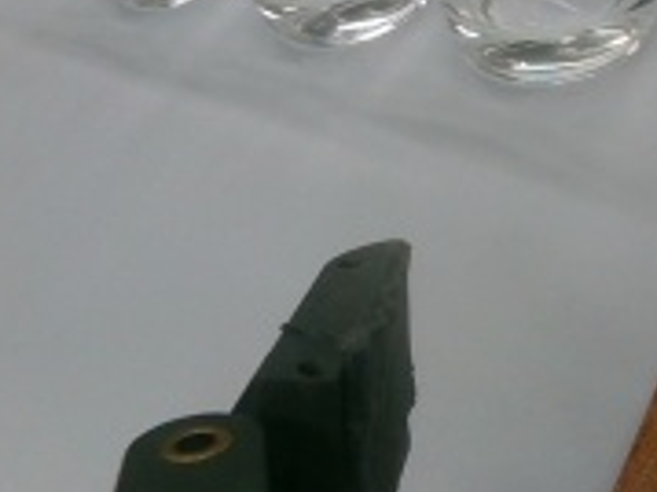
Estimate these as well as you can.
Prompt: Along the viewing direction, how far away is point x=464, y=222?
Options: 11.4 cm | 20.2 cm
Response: 20.2 cm

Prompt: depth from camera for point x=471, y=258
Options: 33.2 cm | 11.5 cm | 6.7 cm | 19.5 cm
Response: 19.5 cm

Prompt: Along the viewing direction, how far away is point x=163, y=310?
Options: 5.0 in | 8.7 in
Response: 8.7 in

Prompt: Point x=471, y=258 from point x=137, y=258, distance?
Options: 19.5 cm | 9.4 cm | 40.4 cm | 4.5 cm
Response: 9.4 cm

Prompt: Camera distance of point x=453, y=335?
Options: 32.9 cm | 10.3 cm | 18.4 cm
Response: 18.4 cm

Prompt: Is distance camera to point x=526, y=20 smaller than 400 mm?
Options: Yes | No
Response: Yes

